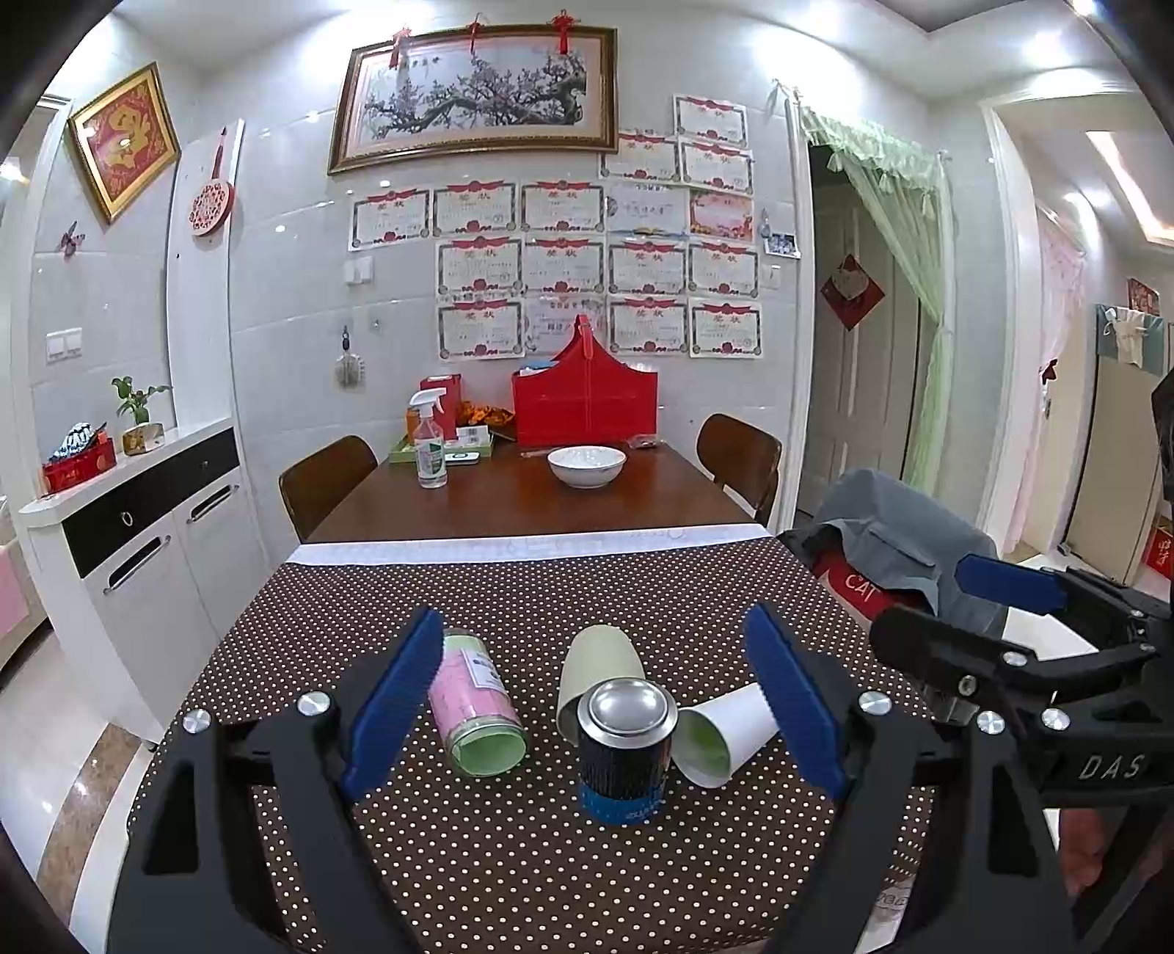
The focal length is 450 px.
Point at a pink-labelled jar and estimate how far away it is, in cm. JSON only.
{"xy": [474, 705], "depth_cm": 31.3}
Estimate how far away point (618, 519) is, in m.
0.790
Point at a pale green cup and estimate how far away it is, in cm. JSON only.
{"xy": [599, 661], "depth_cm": 35.6}
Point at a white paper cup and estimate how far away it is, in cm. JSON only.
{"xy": [723, 734], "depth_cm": 27.7}
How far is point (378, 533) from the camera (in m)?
0.734
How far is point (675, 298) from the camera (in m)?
1.357
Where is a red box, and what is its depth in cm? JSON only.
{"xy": [584, 397], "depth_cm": 123.8}
